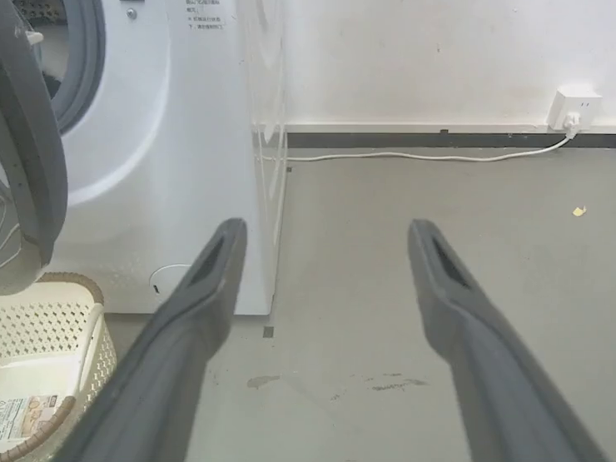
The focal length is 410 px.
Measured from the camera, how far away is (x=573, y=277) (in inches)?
28.35

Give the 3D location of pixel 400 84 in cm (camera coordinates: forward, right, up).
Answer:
(92.5, 21.4, 34.1)

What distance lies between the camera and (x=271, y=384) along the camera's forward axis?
591mm

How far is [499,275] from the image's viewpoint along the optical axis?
728 mm

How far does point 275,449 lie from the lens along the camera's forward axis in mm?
526

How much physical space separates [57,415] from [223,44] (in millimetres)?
392

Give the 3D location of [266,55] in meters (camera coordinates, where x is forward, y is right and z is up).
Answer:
(0.526, -0.056, 0.233)

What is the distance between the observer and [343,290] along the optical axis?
714 mm

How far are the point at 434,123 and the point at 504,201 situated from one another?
26.0 centimetres

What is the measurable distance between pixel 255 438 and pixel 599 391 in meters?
0.481

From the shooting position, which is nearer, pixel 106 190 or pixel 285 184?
pixel 106 190

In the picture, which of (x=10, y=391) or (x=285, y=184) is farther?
(x=285, y=184)

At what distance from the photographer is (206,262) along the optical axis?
0.316ft

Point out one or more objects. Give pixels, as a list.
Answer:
- white cable (419, 156)

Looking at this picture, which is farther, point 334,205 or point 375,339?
point 334,205

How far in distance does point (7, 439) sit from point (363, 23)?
3.033ft

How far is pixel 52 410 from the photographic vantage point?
1.808 ft

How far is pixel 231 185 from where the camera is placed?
18.37 inches
